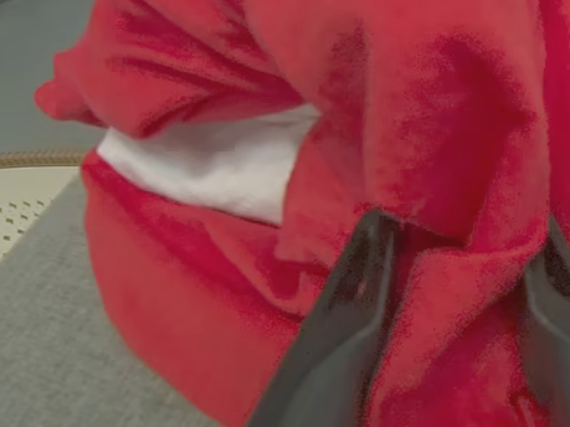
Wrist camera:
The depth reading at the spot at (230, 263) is 17.6cm.
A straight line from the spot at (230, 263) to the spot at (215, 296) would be 1.4cm long.
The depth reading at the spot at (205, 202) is 18.9cm.
